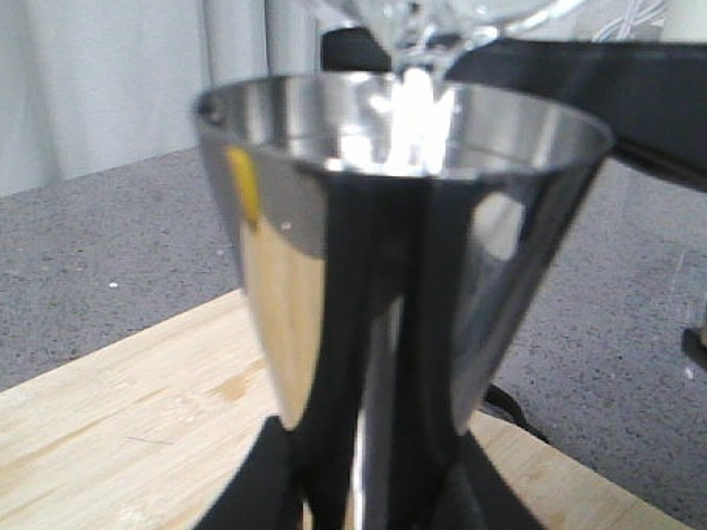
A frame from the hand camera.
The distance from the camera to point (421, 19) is 0.11 meters.
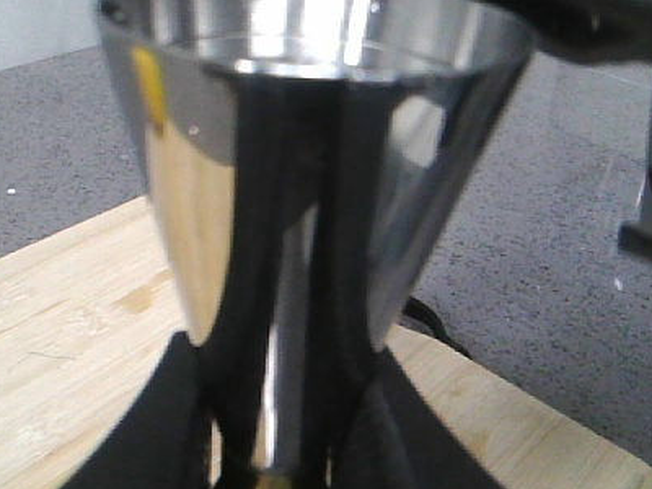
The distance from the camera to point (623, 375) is 0.38 meters.
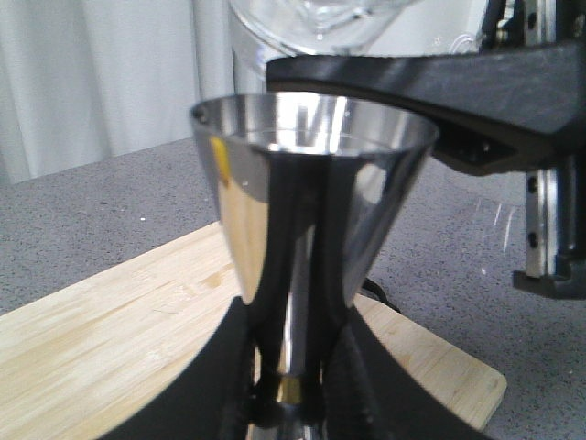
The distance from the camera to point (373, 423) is 0.06 meters.
